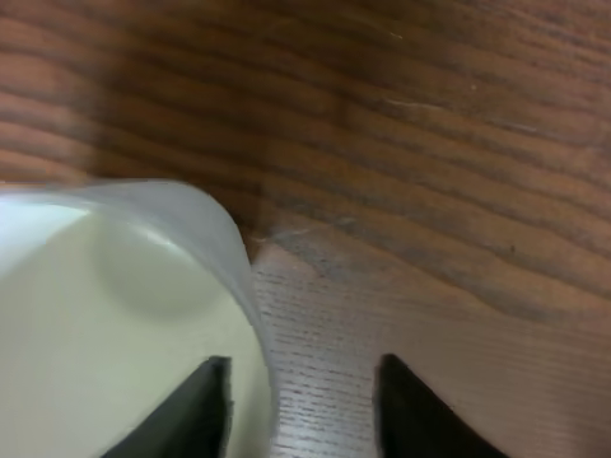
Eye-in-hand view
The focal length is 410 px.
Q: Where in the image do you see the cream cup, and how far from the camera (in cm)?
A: (50, 317), 11.8 cm
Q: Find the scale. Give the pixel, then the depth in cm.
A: This image doesn't seem to have a scale in it.
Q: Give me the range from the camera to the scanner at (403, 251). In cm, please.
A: No scanner in view, so I can't say.
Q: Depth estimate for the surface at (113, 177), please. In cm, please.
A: 14.6 cm
